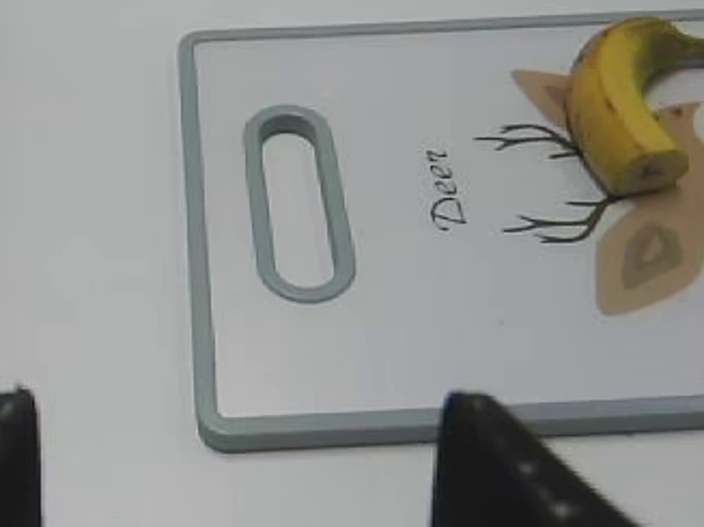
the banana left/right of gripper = right
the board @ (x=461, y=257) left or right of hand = right
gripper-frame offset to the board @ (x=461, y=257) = right by 9.8 cm, down by 10.6 cm and forward by 29.8 cm
